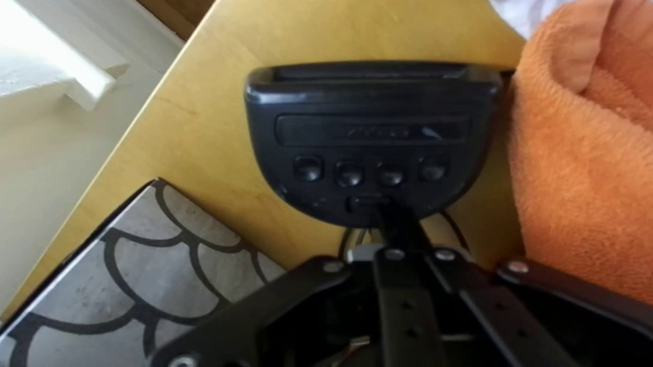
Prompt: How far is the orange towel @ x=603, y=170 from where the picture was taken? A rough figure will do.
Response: Its depth is about 6 inches.

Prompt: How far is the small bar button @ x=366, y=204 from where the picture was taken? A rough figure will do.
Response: Its depth is about 7 inches.

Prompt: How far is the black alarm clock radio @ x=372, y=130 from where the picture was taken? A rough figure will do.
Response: Its depth is about 6 inches.

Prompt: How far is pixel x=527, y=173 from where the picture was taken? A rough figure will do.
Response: Its depth is about 7 inches.

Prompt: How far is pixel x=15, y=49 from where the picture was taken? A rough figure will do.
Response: Its depth is about 16 inches.

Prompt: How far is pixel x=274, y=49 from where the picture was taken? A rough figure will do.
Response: Its depth is about 8 inches.

